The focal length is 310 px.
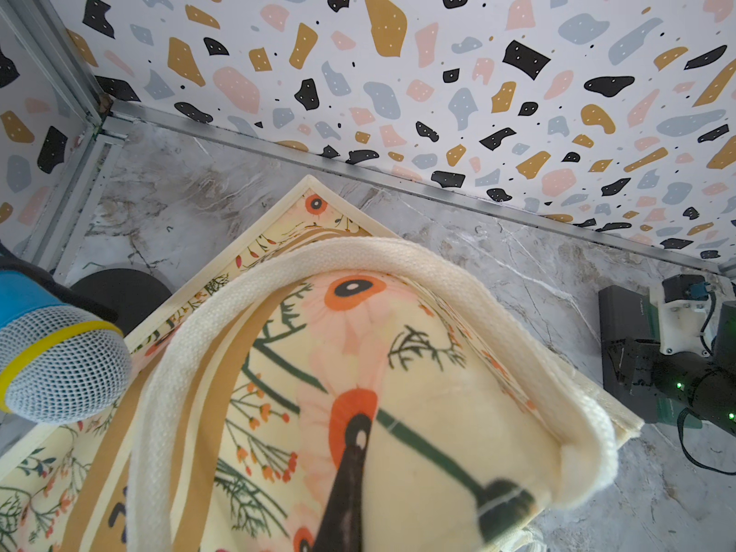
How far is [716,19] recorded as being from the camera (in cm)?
29.3

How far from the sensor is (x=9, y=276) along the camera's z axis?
0.538ft

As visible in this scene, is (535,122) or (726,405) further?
(535,122)

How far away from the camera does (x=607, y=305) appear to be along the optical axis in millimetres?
507

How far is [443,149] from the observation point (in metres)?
0.461

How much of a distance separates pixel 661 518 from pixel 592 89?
1.803 feet

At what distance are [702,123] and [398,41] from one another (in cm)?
38.6

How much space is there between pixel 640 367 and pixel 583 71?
35.3 cm

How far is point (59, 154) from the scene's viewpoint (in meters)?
0.410

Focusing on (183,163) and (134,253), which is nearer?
(134,253)

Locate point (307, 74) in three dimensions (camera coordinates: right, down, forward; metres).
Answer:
(-0.074, -0.228, 0.385)

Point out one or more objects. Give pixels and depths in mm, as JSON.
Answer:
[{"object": "blue microphone", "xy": [14, 324], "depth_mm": 144}]

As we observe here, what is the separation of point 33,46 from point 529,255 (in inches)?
27.13

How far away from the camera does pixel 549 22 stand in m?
0.309

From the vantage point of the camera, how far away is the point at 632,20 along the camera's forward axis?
301mm

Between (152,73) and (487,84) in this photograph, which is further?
(152,73)

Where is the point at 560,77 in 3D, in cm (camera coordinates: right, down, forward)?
(21.6, -20.9, 35.3)

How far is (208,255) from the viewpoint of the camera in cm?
38.6
